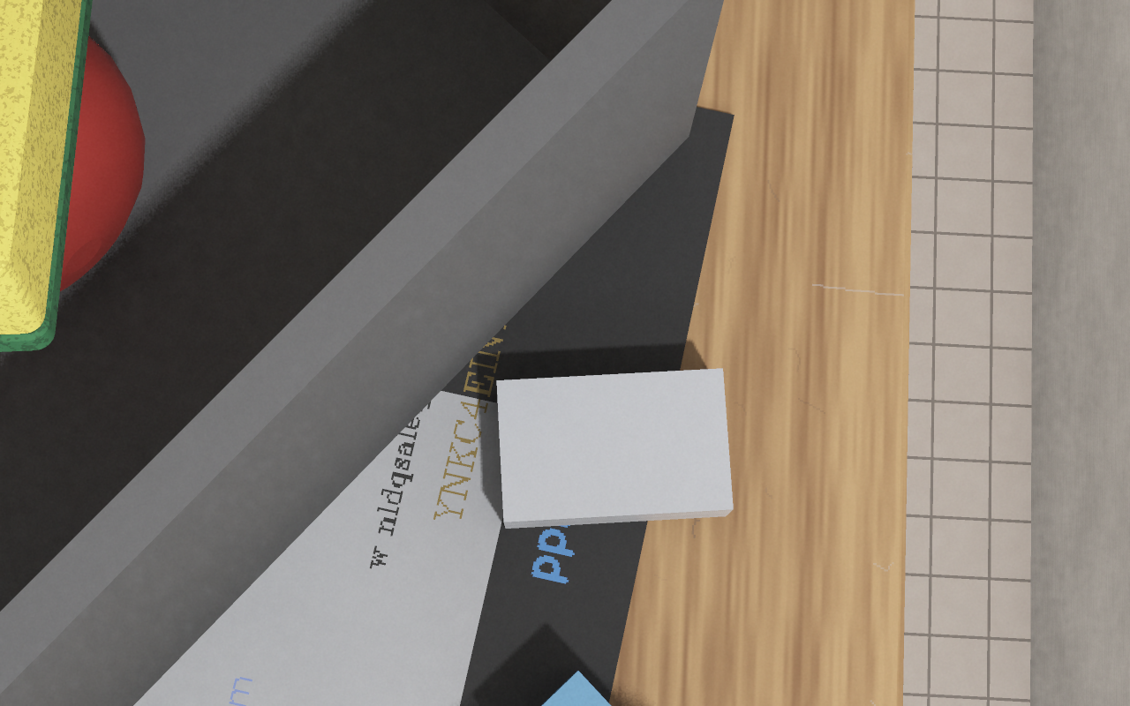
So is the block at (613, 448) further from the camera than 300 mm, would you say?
Yep

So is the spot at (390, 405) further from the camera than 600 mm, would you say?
Nope

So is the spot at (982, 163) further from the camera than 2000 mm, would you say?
Nope

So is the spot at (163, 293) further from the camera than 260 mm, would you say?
Yep

